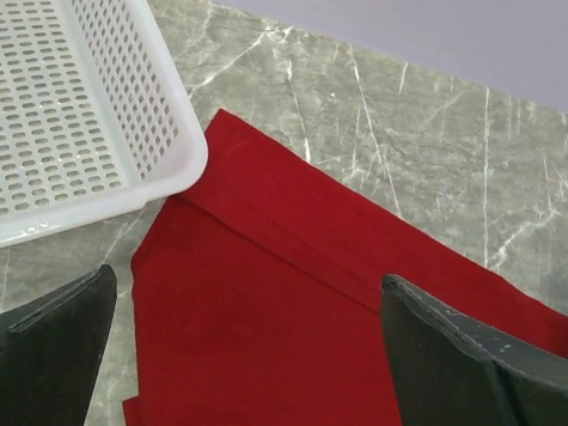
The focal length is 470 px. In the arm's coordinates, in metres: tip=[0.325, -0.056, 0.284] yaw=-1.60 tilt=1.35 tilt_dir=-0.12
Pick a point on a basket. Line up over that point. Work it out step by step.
Basket: pixel (40, 116)
Going straight down, the gripper lands at: (132, 382)
Error right in the picture ≈ -0.114 m
Error up in the picture ≈ 0.221 m
Picture right, in the arm's axes = (cos(yaw), sin(yaw)) = (cos(-1.60), sin(-1.60)) = (-0.029, -1.000)
Picture up, in the arm's axes = (-sin(yaw), cos(yaw)) = (1.000, -0.029)
Move = error right · picture right + error up · picture up = -0.114 · (-0.029, -1.000) + 0.221 · (1.000, -0.029) = (0.224, 0.108) m
Target = tip + move = (0.325, -0.056) + (0.224, 0.108) = (0.549, 0.052) m
Length of the move = √(0.224² + 0.108²) = 0.249 m
Lined up to begin with (within 0.02 m)? 0.249 ≥ 0.02, so no
